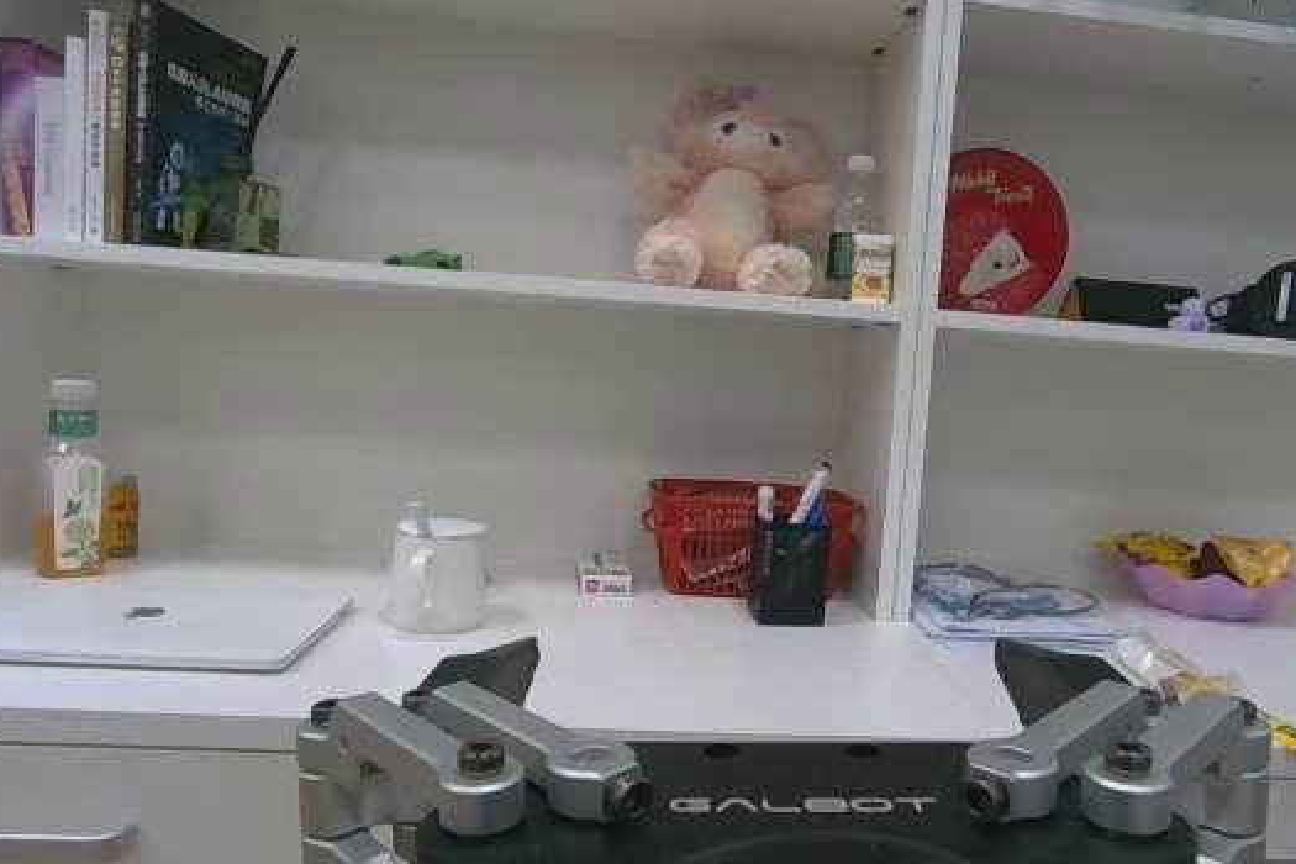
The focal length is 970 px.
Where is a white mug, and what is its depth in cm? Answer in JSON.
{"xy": [440, 571], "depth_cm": 89.5}
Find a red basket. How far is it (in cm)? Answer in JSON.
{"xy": [702, 517], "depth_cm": 109.7}
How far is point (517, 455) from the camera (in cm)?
125.1
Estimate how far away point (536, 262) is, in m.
1.229
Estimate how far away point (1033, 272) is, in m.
1.224
